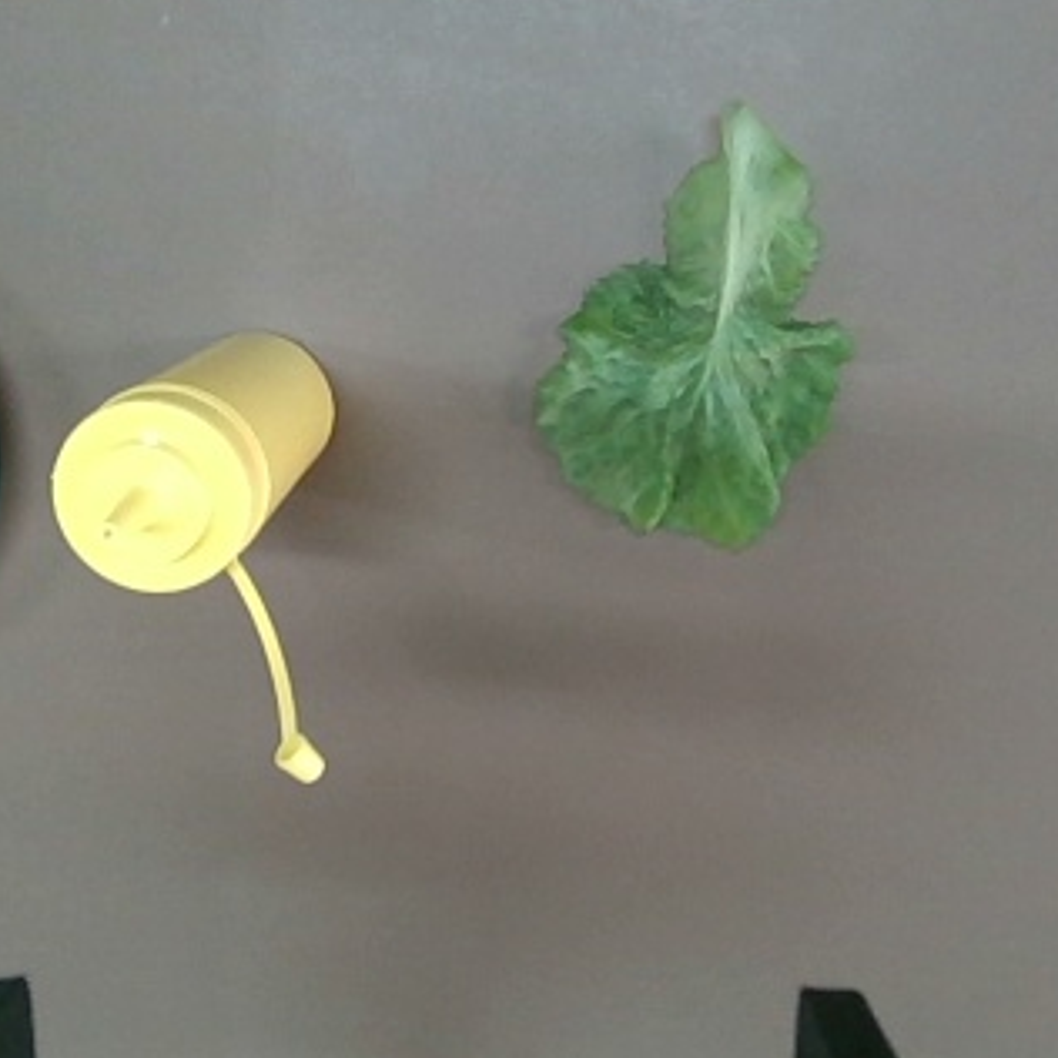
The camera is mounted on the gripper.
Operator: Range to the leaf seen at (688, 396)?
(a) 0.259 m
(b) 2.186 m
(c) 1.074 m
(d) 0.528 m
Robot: d
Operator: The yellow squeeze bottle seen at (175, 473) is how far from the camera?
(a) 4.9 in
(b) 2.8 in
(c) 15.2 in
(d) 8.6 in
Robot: c
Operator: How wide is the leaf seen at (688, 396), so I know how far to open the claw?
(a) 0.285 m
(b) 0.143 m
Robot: b
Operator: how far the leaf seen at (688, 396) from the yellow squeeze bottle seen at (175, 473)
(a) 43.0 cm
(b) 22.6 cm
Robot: b
